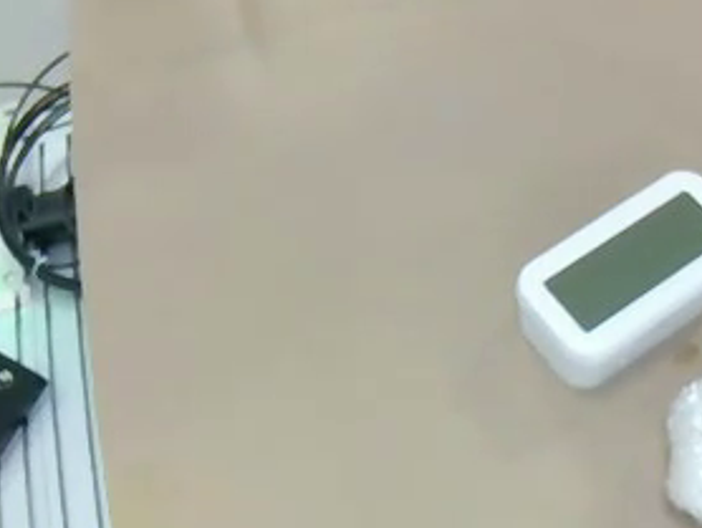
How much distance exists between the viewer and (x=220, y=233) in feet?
2.015

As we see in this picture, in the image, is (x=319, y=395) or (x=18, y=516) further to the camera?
(x=18, y=516)

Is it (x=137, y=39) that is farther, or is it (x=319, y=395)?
(x=137, y=39)

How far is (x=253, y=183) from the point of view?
24.89 inches

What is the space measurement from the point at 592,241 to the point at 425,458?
0.510 feet

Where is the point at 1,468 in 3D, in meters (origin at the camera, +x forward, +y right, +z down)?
(0.719, -0.296, 0.164)

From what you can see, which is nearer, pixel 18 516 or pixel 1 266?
pixel 18 516

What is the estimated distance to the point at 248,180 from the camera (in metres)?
0.635

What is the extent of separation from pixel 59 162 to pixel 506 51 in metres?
0.437

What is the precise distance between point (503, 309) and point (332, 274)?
11.1cm

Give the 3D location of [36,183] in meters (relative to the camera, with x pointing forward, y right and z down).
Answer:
(0.846, -0.300, -0.083)

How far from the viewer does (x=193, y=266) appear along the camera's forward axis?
23.82 inches

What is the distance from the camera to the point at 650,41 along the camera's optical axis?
0.641 meters

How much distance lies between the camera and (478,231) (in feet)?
1.903

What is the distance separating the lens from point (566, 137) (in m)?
0.607

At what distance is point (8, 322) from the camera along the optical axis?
79.3 cm

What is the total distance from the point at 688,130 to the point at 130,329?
0.396 metres
